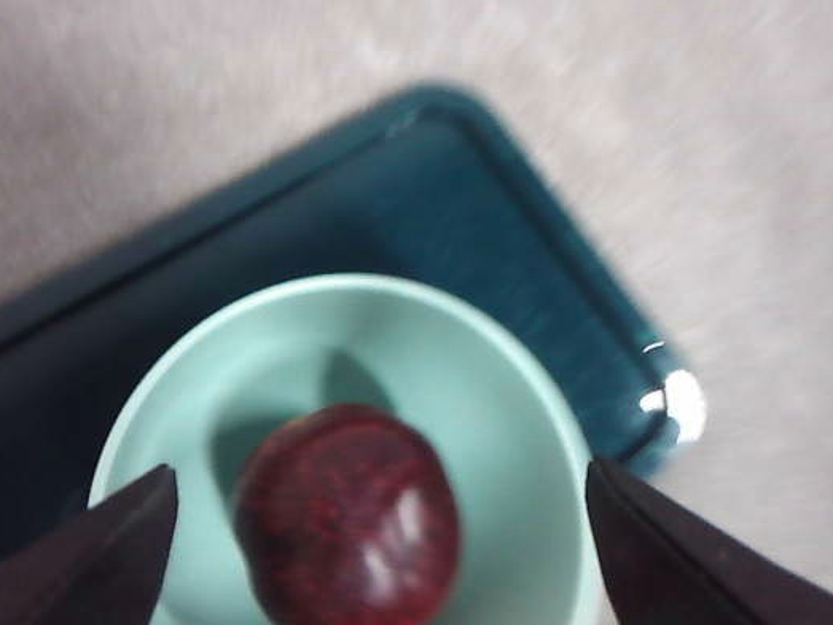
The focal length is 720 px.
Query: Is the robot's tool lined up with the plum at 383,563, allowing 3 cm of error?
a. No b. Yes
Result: a
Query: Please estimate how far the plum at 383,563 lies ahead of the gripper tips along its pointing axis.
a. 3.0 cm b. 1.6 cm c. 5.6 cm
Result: a
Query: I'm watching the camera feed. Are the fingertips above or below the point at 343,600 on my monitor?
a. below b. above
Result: b
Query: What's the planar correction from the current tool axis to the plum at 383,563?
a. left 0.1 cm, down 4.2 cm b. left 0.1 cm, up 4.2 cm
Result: a
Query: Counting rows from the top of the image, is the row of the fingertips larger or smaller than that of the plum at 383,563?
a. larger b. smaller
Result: b
